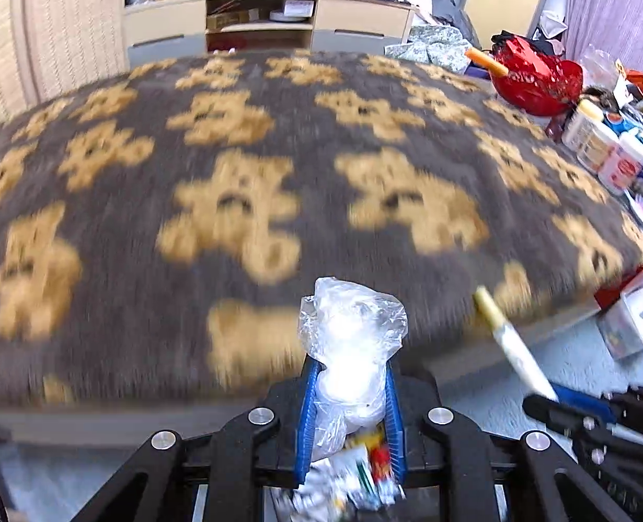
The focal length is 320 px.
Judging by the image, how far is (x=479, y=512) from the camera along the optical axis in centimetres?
4.0

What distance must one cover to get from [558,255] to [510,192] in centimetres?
8.3

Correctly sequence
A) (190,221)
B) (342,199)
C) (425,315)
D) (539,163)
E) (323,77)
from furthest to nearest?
1. (323,77)
2. (539,163)
3. (342,199)
4. (190,221)
5. (425,315)

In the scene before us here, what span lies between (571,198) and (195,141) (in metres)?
0.426

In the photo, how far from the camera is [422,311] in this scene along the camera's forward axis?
19.1 centimetres

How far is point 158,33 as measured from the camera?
3.488 feet

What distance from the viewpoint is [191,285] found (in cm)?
18.4

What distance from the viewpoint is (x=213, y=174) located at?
9.83 inches

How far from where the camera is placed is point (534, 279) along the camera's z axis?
21.5 centimetres

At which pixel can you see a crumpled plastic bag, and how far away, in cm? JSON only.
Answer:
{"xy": [351, 324], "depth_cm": 12.3}

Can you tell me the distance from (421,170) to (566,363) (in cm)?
67.7

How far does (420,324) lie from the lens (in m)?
0.189

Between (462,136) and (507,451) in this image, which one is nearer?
(507,451)

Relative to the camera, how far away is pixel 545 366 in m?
0.583

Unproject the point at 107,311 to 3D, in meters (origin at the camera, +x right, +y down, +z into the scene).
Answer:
(-0.133, 0.029, 0.165)

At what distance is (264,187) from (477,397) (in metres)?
0.560

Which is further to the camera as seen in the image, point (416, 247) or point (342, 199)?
point (342, 199)

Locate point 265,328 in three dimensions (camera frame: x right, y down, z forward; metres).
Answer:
(-0.031, 0.037, 0.173)
